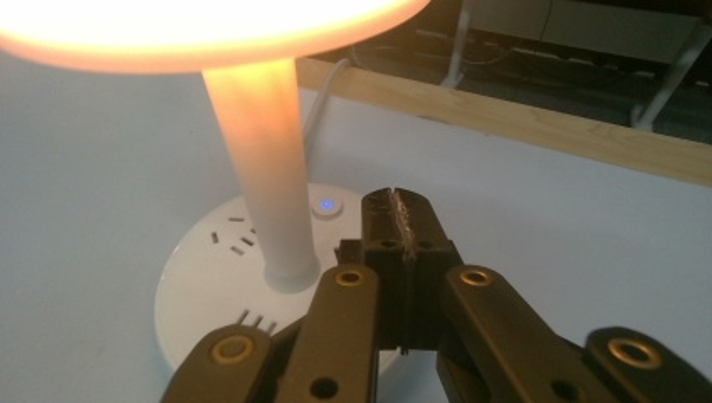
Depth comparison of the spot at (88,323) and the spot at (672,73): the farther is the spot at (672,73).
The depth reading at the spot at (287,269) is 5.6 inches.
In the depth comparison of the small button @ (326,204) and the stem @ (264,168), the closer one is the stem.
